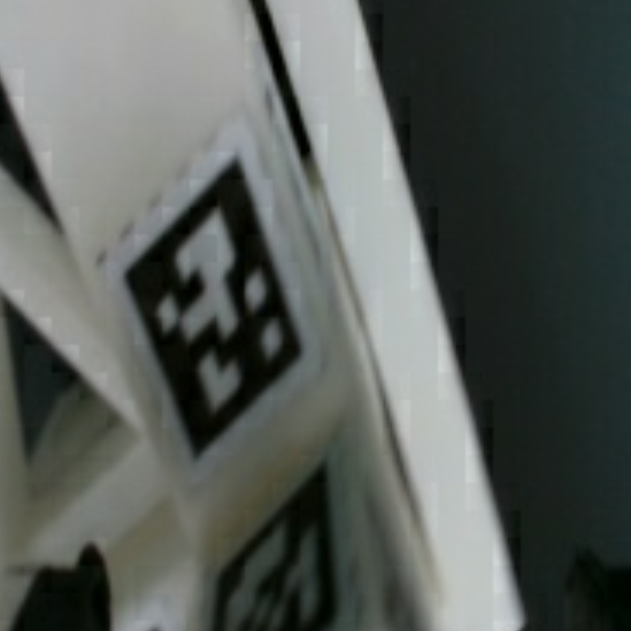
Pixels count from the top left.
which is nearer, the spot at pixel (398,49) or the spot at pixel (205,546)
The spot at pixel (205,546) is nearer.
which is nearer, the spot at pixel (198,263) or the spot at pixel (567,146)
The spot at pixel (198,263) is in front.
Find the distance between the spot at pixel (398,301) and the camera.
It's roughly 0.161 m from the lens.
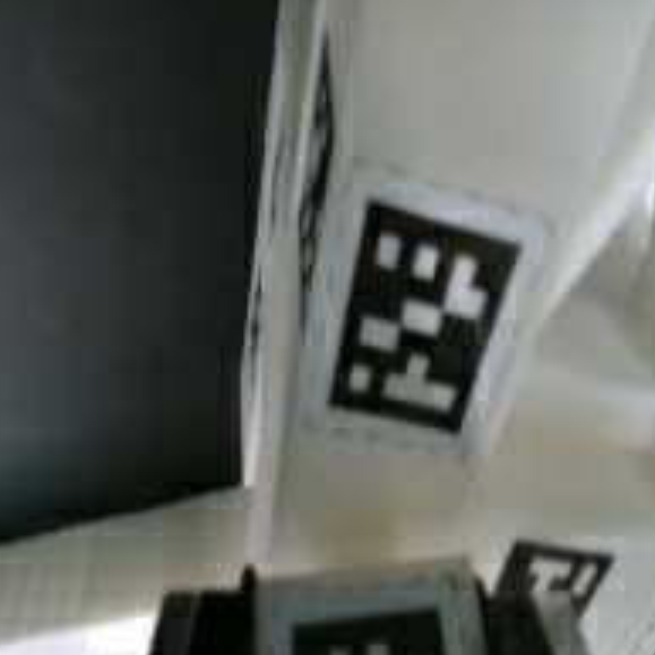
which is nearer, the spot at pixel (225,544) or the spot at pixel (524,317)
The spot at pixel (524,317) is nearer.
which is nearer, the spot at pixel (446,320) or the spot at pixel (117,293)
The spot at pixel (446,320) is in front.
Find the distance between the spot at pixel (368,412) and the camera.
It's roughly 0.079 m from the lens.
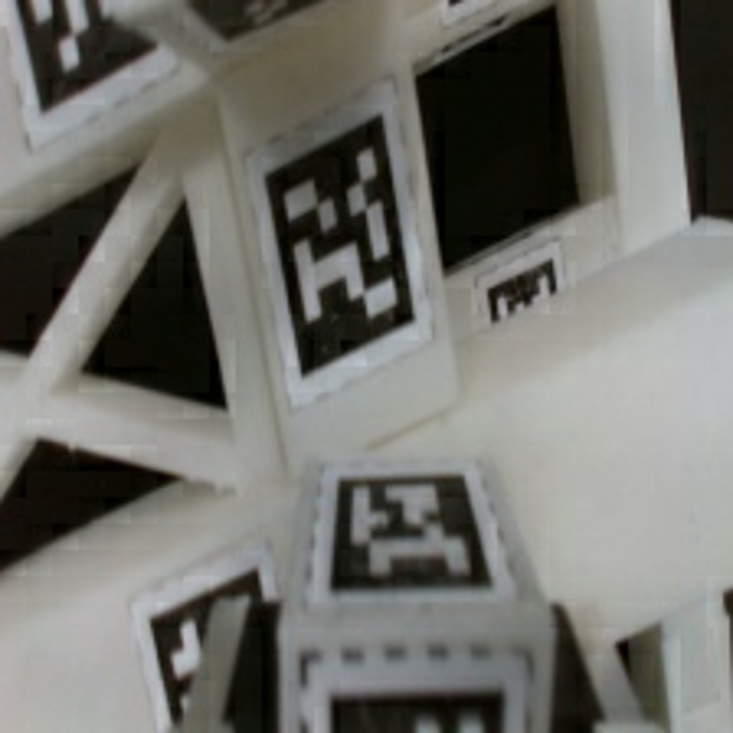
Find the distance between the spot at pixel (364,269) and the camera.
It's roughly 0.087 m from the lens.
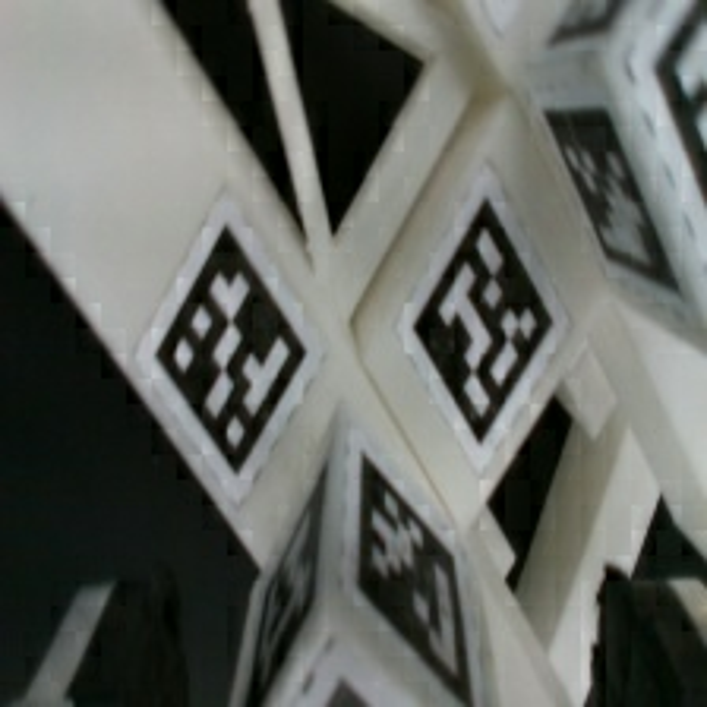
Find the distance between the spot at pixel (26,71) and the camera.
It's roughly 0.085 m from the lens.
